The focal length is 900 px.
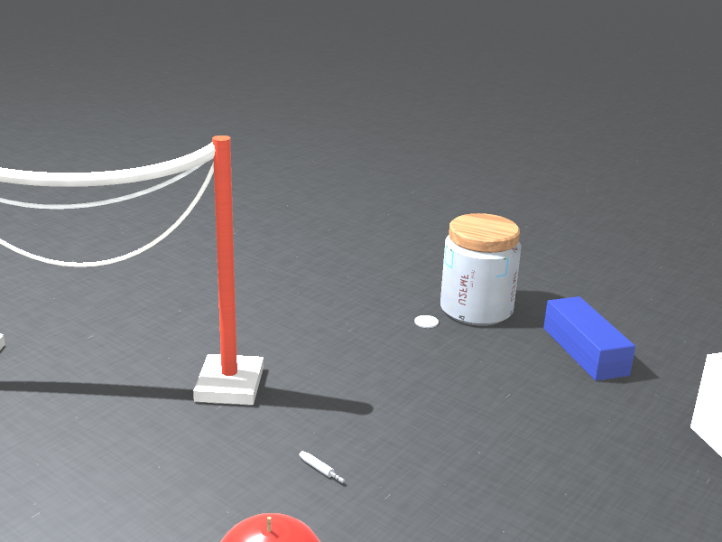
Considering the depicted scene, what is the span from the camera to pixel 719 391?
75.3 centimetres

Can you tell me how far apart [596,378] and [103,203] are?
1.578ft

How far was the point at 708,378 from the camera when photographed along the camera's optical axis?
0.765m

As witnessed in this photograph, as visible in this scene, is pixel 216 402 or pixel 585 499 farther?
pixel 216 402

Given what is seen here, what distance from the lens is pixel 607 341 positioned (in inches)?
33.81

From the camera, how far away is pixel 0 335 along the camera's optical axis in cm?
87.1

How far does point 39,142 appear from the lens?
1453 millimetres

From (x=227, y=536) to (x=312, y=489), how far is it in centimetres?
14.1

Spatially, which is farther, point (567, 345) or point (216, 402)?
point (567, 345)

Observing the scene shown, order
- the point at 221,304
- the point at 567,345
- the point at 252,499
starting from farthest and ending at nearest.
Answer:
1. the point at 567,345
2. the point at 221,304
3. the point at 252,499

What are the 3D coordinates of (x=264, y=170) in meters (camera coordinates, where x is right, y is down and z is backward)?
(-0.147, -0.154, -1.368)

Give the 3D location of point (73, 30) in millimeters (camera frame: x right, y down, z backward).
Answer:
(-726, -608, -2266)

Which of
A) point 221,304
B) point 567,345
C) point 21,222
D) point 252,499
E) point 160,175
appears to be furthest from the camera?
point 21,222

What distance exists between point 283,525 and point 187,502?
0.144 meters

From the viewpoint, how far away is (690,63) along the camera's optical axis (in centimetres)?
215.9

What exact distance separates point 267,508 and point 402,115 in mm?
1103

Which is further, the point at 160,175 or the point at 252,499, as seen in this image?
the point at 160,175

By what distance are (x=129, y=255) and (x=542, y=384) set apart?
1.310 ft

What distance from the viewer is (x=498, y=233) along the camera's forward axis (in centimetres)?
92.1

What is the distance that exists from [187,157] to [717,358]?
47.5 cm

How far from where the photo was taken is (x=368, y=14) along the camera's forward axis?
262.1 cm

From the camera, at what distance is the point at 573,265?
1097mm

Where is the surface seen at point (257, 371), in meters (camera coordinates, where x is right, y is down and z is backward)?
(-0.095, 0.093, -0.828)
